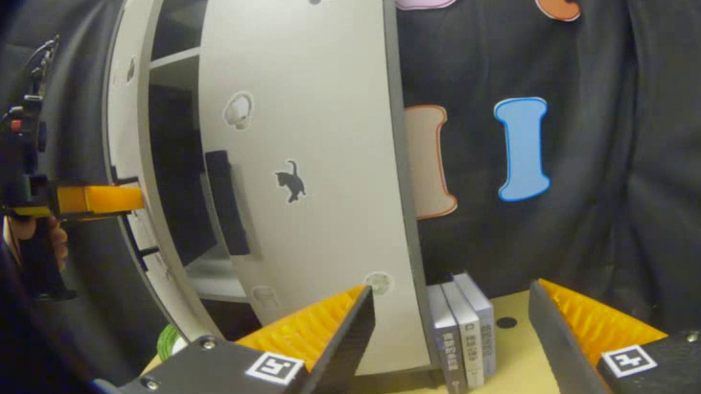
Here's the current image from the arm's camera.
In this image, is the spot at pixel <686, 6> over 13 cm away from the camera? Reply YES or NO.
YES.

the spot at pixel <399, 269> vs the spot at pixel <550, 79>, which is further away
The spot at pixel <550, 79>.

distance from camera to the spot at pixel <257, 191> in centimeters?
39.8 cm.

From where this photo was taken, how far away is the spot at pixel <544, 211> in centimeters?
70.8 cm.

